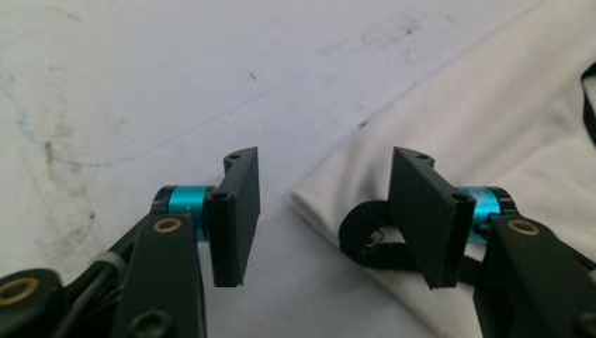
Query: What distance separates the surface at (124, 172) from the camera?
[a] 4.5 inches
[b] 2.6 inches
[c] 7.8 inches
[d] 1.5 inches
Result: a
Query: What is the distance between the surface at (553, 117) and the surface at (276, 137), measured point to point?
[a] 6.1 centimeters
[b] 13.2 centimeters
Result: b
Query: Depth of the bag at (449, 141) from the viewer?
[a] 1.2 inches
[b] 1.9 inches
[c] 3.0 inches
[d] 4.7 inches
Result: d
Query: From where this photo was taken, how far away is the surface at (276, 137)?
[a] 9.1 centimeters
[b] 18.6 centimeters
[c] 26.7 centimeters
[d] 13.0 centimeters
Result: d
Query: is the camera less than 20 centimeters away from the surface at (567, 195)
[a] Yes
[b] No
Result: a
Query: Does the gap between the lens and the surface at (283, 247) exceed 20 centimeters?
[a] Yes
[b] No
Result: b
